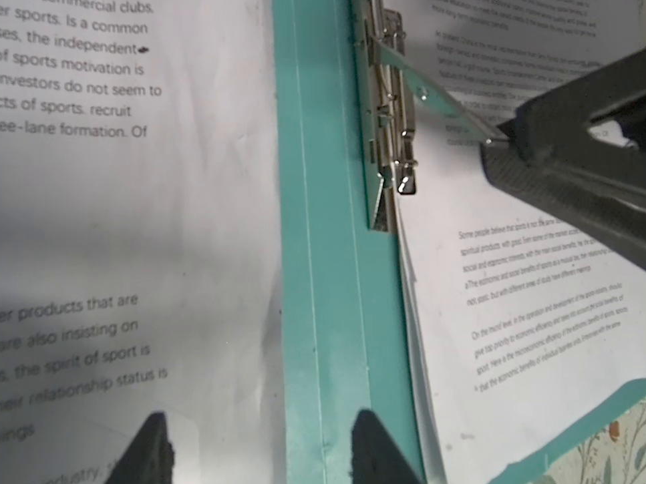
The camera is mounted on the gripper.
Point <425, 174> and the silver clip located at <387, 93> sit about 4 cm from each other.
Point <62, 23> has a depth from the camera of 10 cm.
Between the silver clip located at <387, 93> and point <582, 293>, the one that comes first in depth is the silver clip located at <387, 93>.
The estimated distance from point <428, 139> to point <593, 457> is 19 cm.
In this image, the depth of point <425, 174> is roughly 19 cm.
